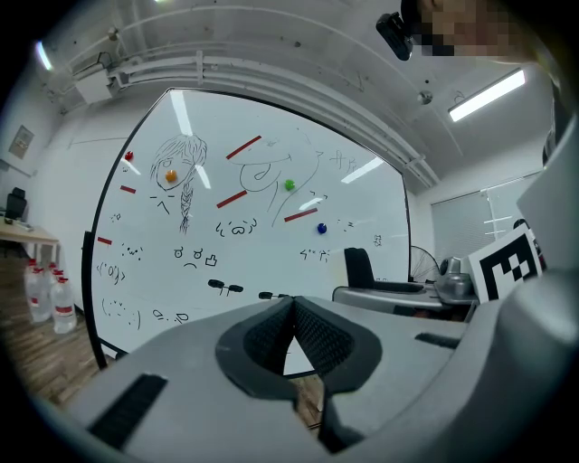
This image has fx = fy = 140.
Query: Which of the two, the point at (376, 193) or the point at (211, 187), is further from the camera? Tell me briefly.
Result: I'd go with the point at (376, 193).
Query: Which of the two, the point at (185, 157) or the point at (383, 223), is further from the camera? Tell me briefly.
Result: I'd go with the point at (383, 223).
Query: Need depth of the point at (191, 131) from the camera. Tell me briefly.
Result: 11.5in.
